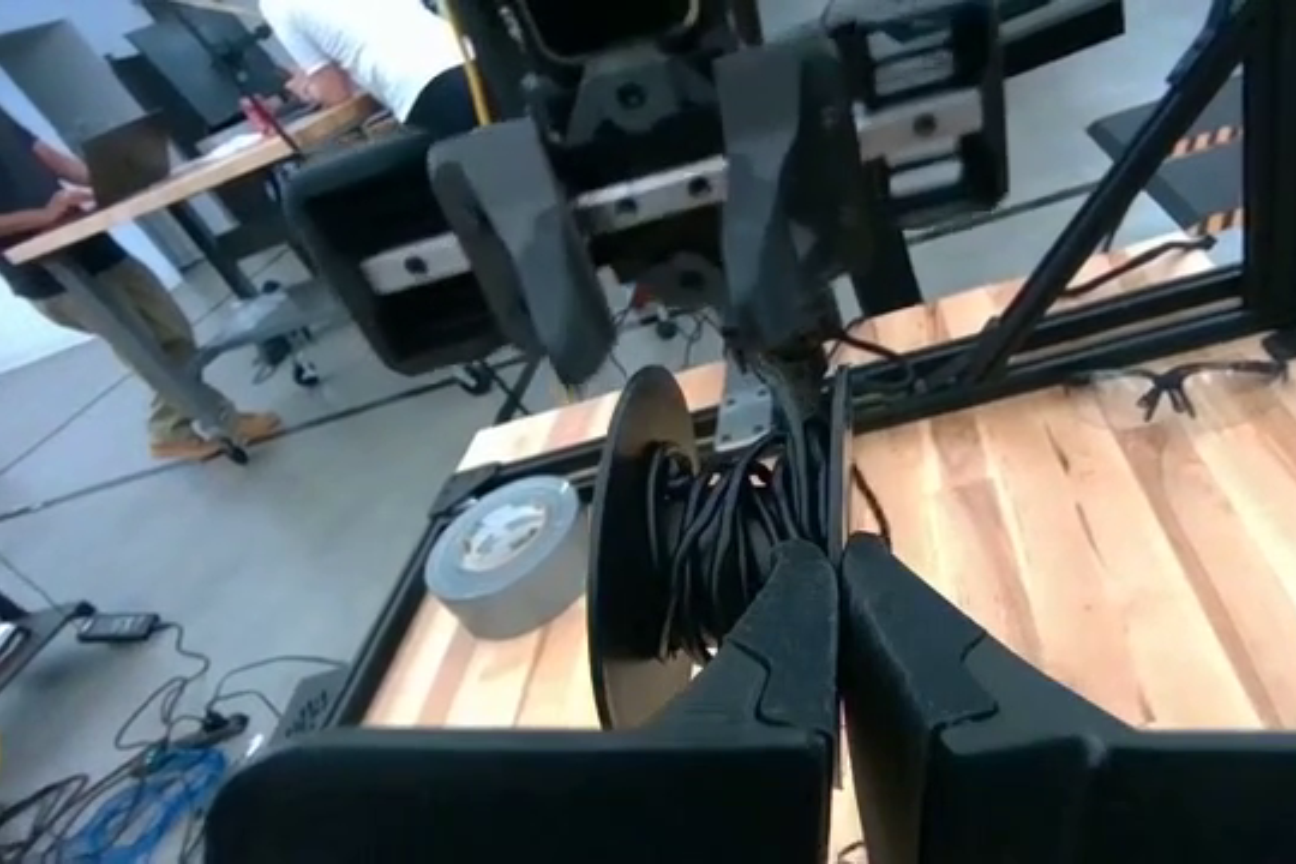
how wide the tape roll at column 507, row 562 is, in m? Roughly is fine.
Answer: Just about 0.12 meters.
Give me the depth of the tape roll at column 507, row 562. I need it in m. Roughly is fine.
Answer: That's 0.59 meters.
